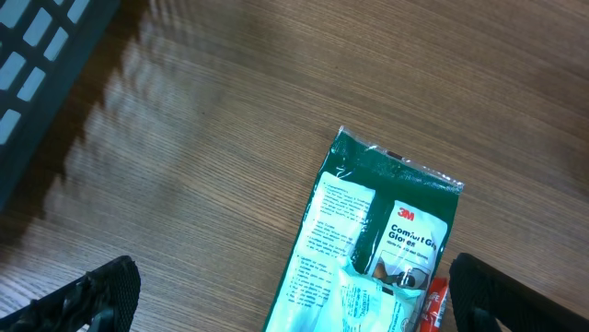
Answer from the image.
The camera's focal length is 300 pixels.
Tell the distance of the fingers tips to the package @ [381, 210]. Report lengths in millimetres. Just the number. 192
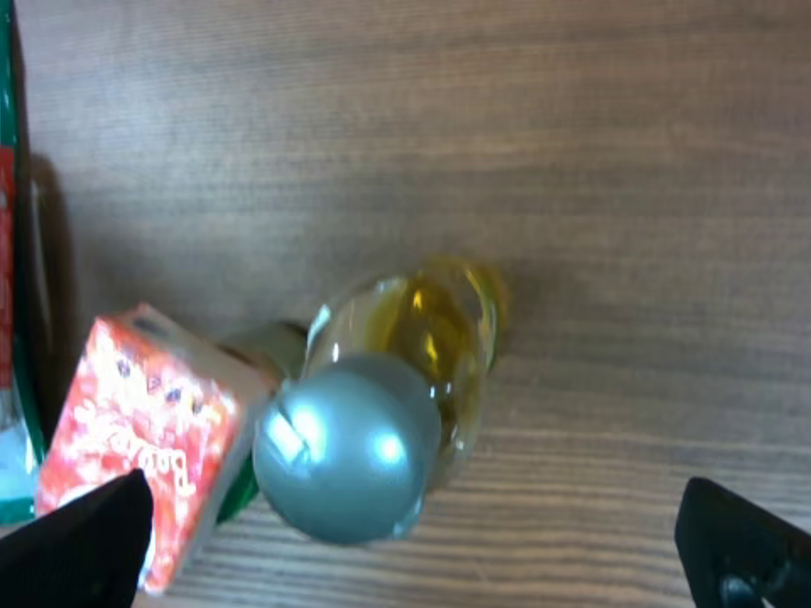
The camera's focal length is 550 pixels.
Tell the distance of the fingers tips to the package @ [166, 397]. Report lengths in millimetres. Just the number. 92
